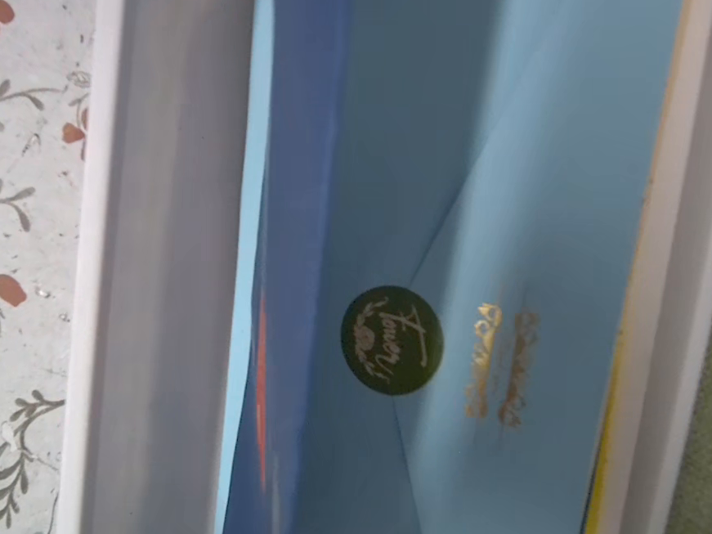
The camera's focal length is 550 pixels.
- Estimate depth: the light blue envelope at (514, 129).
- 14.4cm
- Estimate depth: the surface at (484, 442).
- 15.5cm
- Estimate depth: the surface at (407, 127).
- 15.0cm
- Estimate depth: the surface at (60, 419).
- 17.8cm
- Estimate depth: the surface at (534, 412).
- 15.1cm
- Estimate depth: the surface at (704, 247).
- 15.9cm
